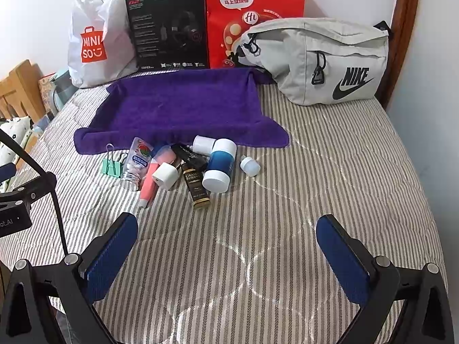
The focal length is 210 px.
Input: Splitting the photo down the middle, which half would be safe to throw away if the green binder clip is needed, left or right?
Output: Right
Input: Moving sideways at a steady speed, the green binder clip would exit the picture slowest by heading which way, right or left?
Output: Right
